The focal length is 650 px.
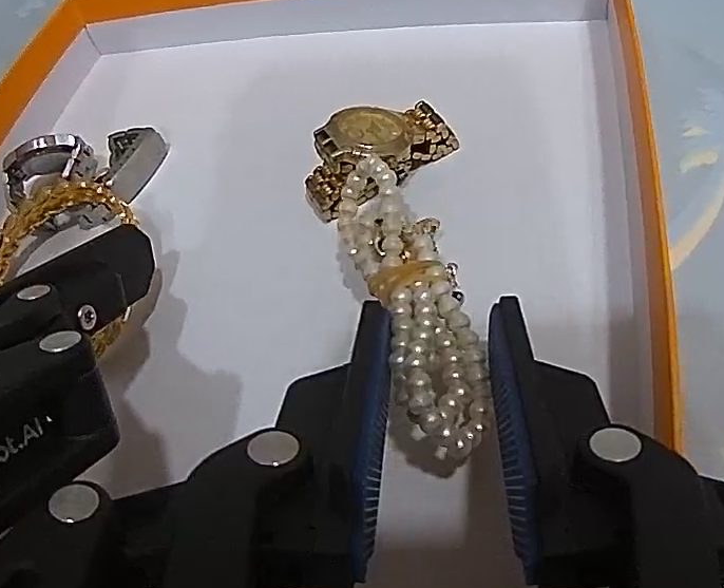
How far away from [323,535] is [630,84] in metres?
0.13

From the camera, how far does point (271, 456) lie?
0.08m

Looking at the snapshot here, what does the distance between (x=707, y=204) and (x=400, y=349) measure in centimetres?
8.7

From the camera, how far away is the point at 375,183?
15.0 cm

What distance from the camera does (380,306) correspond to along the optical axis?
0.12m

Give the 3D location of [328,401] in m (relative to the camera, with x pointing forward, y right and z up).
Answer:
(0.097, -0.005, -0.016)

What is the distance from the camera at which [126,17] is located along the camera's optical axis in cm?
22.7

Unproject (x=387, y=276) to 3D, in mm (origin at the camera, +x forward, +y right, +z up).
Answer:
(135, 5, 4)

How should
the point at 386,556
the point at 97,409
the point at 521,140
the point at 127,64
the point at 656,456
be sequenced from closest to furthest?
the point at 656,456
the point at 97,409
the point at 386,556
the point at 521,140
the point at 127,64

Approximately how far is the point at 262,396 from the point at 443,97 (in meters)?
0.10

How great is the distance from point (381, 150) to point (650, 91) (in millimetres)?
82

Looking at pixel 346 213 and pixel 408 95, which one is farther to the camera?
pixel 408 95

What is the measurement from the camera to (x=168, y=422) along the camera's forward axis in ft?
0.50

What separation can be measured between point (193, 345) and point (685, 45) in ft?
0.55

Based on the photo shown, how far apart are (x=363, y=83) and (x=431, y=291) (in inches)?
3.68

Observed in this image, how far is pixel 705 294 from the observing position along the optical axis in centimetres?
13.5

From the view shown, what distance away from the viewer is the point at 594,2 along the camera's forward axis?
181 millimetres

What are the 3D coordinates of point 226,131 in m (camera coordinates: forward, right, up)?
(0.201, -0.044, 0.050)

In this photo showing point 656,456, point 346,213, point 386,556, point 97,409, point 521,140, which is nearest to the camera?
point 656,456

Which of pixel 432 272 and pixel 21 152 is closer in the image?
pixel 432 272

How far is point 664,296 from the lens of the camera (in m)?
0.11

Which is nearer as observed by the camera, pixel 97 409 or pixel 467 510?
pixel 97 409

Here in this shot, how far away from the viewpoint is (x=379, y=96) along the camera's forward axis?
19.3 cm
